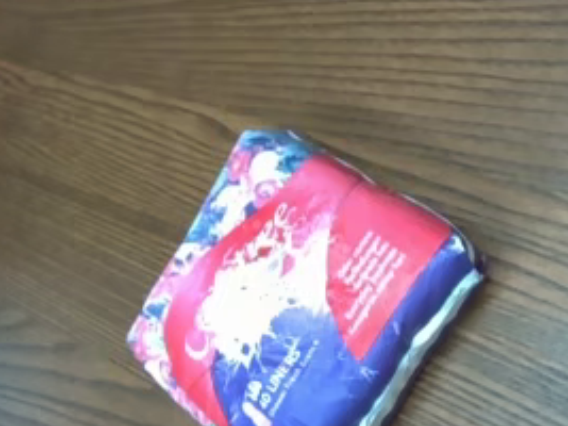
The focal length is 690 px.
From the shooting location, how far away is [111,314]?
1.407 feet

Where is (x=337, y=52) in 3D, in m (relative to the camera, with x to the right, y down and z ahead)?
(0.029, -0.086, 0.374)

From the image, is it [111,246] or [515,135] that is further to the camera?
[111,246]

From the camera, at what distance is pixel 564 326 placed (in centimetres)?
28.0

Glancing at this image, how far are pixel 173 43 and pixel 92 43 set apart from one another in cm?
7.6

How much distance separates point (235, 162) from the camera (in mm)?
325

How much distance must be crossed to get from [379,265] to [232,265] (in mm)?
68

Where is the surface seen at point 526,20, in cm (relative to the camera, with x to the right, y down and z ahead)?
(11.3, -9.0, 31.7)

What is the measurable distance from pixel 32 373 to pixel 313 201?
266 millimetres

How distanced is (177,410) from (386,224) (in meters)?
0.182

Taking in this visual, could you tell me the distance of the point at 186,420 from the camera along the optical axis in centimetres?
38.1

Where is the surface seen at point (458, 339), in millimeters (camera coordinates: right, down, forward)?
(79, 57, 305)

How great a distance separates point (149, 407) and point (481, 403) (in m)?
0.196

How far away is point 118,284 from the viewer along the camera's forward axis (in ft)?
1.415

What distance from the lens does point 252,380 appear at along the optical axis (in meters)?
0.292

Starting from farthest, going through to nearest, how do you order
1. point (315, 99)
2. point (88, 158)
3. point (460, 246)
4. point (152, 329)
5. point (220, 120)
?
point (88, 158)
point (220, 120)
point (315, 99)
point (152, 329)
point (460, 246)

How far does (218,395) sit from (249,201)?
3.40 inches

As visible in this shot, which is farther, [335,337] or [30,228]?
[30,228]

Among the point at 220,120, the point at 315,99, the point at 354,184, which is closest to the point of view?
the point at 354,184

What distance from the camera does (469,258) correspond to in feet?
0.882

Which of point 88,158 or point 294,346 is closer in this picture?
point 294,346

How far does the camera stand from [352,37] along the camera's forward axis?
37.1 cm

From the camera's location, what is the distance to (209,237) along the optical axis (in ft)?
1.051
